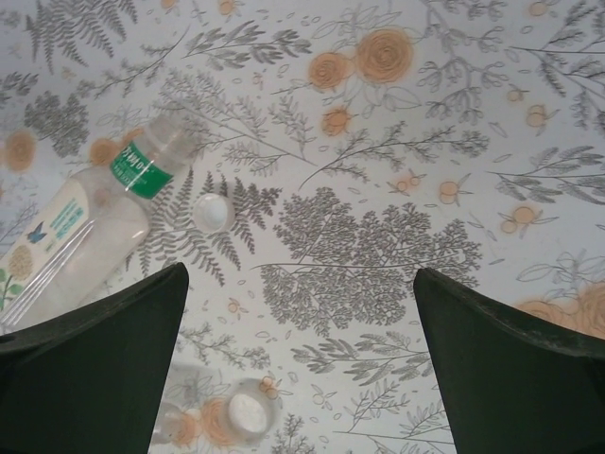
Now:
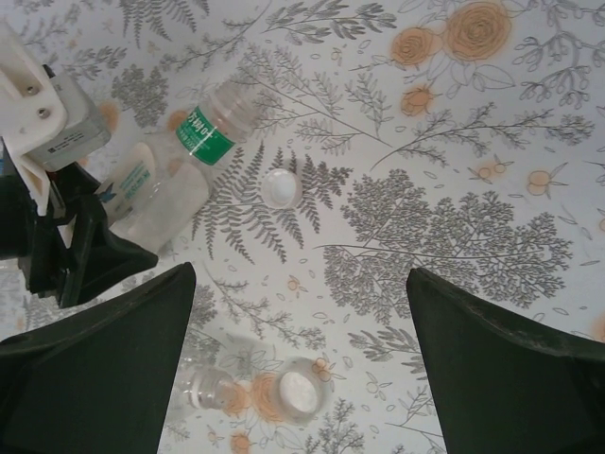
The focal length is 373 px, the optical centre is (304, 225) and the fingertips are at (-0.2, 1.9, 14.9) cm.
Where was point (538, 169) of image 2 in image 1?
[447, 180]
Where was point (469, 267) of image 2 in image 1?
[396, 274]
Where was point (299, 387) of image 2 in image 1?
[248, 409]
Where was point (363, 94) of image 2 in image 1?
[286, 116]
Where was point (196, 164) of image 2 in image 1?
[133, 198]
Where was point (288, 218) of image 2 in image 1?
[223, 241]
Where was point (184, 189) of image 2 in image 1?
[122, 225]
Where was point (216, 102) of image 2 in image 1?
[150, 136]
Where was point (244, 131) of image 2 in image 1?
[181, 164]
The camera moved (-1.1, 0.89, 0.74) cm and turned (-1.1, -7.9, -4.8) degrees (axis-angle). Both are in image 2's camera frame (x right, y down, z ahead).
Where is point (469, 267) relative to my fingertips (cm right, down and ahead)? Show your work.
Same point in image 1: (396, 274)
Lens distortion: small
Without the rotation = (396, 274) rotated by (1.1, 7.9, 4.8) degrees = (448, 279)
Disparity in x = 448 - 469 = -21 px
Pixels from centre = 448 - 304 = 144 px
Depth = (focal length × move right - pixels from centre × move ahead) / disparity = (373 × (-1.1) - 144 × 0.74) / (-21) = (-410.3 - 106.56) / (-21) = -516.86 / (-21) = 24.6 cm
Right of the camera = (x - centre x) × depth / focal length = (469 - 304) × 24.6 / 373 = 10.9 cm
Down from the camera = (y - centre y) × depth / focal length = (267 - 225) × 24.6 / 373 = 2.8 cm
Offset = (right, down, depth) - fingertips = (10.9, 2.8, 24.6) - (-0.2, 1.9, 14.9) = (11.1, 0.9, 9.7) cm
Between the fingers? no
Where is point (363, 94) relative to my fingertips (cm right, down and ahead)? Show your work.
Same point in image 1: (286, 116)
Lens distortion: small
Without the rotation = (286, 116) rotated by (1.1, 7.9, 4.8) degrees = (347, 109)
Disparity in x = 347 - 363 = -16 px
Pixels from centre = 347 - 304 = 43 px
Depth = (focal length × move right - pixels from centre × move ahead) / disparity = (373 × (-1.1) - 43 × 0.74) / (-16) = (-410.3 - 31.82) / (-16) = -442.12 / (-16) = 27.6 cm
Right of the camera = (x - centre x) × depth / focal length = (363 - 304) × 27.6 / 373 = 4.4 cm
Down from the camera = (y - centre y) × depth / focal length = (94 - 225) × 27.6 / 373 = -9.7 cm
Offset = (right, down, depth) - fingertips = (4.4, -9.7, 27.6) - (-0.2, 1.9, 14.9) = (4.6, -11.6, 12.7) cm
Between the fingers? no
